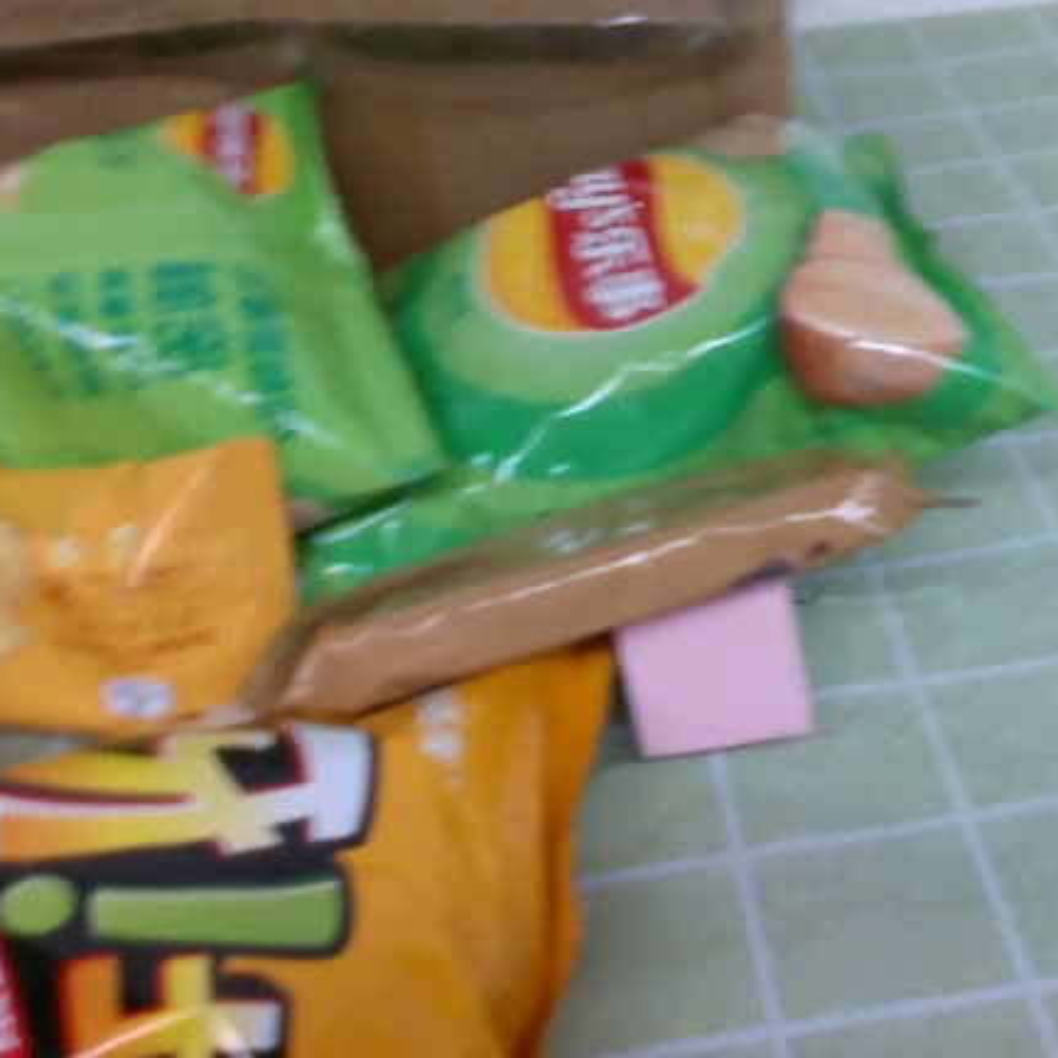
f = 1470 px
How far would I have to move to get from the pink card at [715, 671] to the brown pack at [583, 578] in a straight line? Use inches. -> Roughly 1.4 in.
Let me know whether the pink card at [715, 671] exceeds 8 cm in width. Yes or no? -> no
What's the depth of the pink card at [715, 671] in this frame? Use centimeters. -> I'd estimate 29.7 cm.
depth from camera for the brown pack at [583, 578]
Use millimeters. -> I'd estimate 278 mm.
